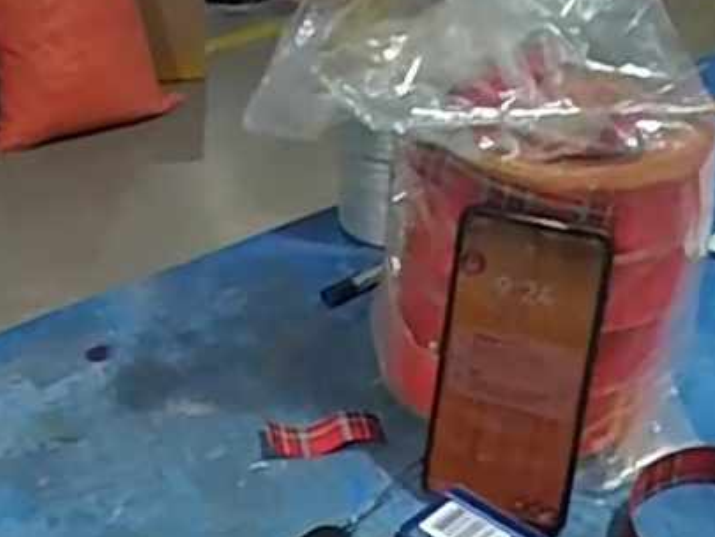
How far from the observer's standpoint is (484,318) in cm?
54.8

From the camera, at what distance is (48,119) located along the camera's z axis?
255.4 centimetres

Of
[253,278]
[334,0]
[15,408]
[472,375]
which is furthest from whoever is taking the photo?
[253,278]

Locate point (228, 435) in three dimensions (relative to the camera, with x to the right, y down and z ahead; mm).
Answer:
(-76, 98, 627)

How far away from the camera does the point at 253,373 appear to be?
69.1 centimetres

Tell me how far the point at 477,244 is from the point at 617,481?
0.156 m

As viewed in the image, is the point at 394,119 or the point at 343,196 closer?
the point at 394,119

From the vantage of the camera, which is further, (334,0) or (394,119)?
(394,119)

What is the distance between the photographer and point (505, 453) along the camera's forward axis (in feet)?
1.844

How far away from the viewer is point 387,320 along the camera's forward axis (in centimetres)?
65.3

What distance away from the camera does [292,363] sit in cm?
70.1

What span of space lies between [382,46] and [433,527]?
0.243 metres

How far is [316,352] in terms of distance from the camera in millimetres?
711

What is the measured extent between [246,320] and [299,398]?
86mm

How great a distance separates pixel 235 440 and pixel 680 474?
24.7 centimetres

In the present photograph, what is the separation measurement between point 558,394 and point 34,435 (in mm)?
306

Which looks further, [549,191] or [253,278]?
[253,278]

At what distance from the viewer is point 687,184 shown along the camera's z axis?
53.7 centimetres

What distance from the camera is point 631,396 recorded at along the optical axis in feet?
1.947

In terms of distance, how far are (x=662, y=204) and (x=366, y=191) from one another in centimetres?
31.1

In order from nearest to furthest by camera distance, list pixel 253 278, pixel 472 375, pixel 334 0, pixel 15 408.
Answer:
pixel 334 0, pixel 472 375, pixel 15 408, pixel 253 278

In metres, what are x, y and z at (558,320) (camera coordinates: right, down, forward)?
(0.098, 0.025, 0.529)

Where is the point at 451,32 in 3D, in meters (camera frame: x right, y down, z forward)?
(0.051, -0.129, 0.584)
